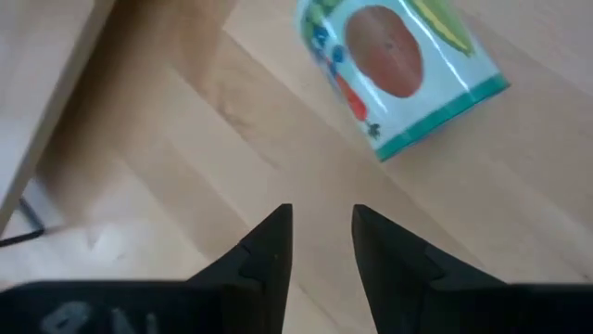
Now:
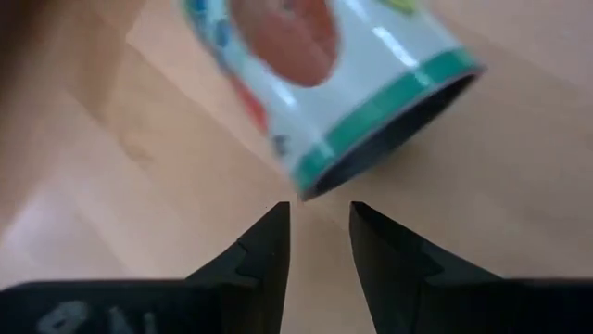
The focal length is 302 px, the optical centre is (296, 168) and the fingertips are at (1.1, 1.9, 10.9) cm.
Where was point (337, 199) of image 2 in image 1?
[399, 160]
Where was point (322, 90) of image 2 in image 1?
[410, 101]
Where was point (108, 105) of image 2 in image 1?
[208, 80]
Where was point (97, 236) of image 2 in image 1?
[205, 183]
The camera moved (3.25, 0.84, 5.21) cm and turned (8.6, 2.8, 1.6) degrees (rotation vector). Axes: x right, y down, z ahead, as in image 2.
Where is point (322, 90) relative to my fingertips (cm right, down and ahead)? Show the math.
In image 1: (410, 101)
Lens distortion: small
Without the rotation = (410, 101) rotated by (-8.6, -2.8, -1.6) degrees = (390, 145)
Shift in x = 390 - 322 = 68 px
Pixels from centre = 390 - 296 = 94 px
Depth = (focal length * move right - pixels from centre * move ahead) / shift = (302 * 3.25 - 94 * 5.21) / 68 = (981.5 - 489.74) / 68 = 491.76 / 68 = 7.2 cm
Right of the camera = (x - centre x) * depth / focal length = (322 - 296) * 7.2 / 302 = 0.6 cm
Down from the camera = (y - centre y) * depth / focal length = (90 - 168) * 7.2 / 302 = -1.9 cm
From the fingertips = (right, down, depth) - fingertips = (0.6, -1.9, 7.2) - (1.1, 1.9, 10.9) = (-0.5, -3.8, -3.7) cm
Between the fingers? no
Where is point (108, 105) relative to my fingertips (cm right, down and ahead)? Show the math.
In image 1: (208, 80)
Lens distortion: small
Without the rotation = (208, 80) rotated by (-8.6, -2.8, -1.6) degrees = (193, 129)
Shift in x = 193 - 108 = 85 px
Pixels from centre = 193 - 296 = -103 px
Depth = (focal length * move right - pixels from centre * move ahead) / shift = (302 * 3.25 - (-103) * 5.21) / 85 = (981.5 - (-536.63)) / 85 = 1518.13 / 85 = 17.9 cm
Right of the camera = (x - centre x) * depth / focal length = (108 - 296) * 17.9 / 302 = -11.1 cm
Down from the camera = (y - centre y) * depth / focal length = (105 - 168) * 17.9 / 302 = -3.7 cm
From the fingertips = (right, down, depth) - fingertips = (-11.1, -3.7, 17.9) - (1.1, 1.9, 10.9) = (-12.2, -5.6, 7.0) cm
Between the fingers? no
